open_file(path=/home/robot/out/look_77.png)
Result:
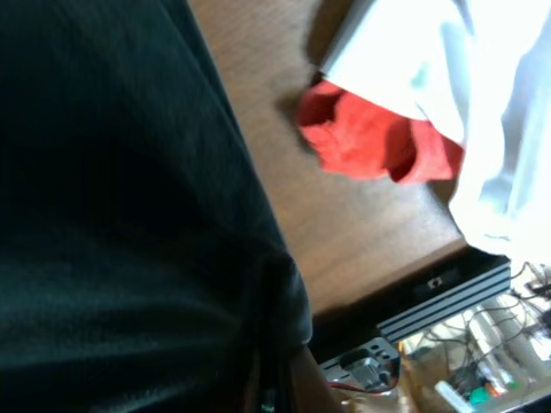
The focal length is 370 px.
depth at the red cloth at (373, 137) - 14.5 centimetres.
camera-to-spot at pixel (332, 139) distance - 13.9 centimetres.
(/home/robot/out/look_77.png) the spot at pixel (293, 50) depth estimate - 12.3 centimetres.
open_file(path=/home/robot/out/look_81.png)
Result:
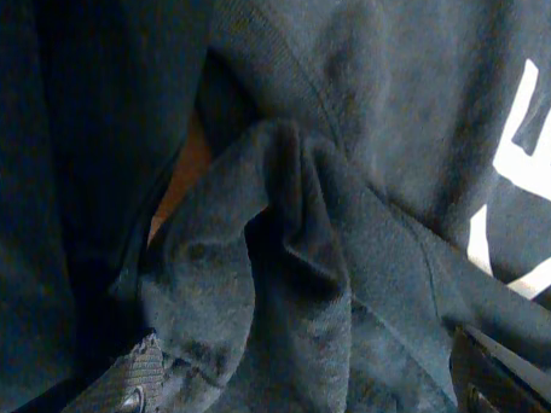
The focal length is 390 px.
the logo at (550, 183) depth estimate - 18.0 centimetres.
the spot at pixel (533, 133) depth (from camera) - 17.3 centimetres.
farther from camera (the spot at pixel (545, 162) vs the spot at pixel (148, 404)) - The spot at pixel (545, 162).
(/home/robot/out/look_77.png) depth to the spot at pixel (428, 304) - 27.0 centimetres.
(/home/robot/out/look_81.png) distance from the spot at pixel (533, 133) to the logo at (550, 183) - 2.8 centimetres.
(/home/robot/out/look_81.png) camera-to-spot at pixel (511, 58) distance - 16.0 centimetres.
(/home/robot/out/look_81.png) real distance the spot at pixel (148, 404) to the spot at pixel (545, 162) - 19.3 centimetres.
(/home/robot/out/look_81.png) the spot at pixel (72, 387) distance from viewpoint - 6.8 centimetres.
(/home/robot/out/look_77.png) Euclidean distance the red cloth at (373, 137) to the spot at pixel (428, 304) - 17.4 centimetres.
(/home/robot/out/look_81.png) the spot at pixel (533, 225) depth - 18.1 centimetres.
